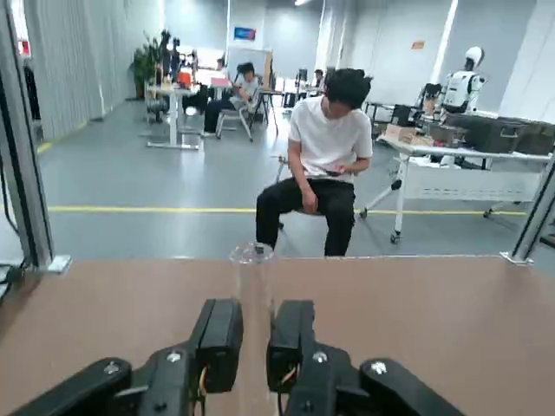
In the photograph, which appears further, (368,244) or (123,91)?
(123,91)

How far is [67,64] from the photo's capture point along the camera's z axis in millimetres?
4269

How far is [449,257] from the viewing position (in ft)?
2.815

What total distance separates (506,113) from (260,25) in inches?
172.20

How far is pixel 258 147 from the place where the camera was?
4.876m

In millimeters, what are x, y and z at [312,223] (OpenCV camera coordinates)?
(264, 94, 2743)

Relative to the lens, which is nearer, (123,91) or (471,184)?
(471,184)

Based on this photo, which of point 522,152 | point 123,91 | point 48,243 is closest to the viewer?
point 48,243

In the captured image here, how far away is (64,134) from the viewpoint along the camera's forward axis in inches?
170.78

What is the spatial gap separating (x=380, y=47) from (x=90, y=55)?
5.031 meters

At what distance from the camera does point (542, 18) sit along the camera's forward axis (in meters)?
3.684

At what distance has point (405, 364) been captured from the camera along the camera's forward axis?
1.708ft

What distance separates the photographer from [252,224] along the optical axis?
8.669 ft

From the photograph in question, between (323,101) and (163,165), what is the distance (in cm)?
251.3

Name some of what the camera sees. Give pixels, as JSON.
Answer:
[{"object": "test tube", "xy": [252, 295]}]

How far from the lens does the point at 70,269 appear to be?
640 millimetres

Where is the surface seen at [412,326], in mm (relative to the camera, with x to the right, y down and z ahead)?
(239, 208, 604)

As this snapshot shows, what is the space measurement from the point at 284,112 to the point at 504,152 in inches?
186.63
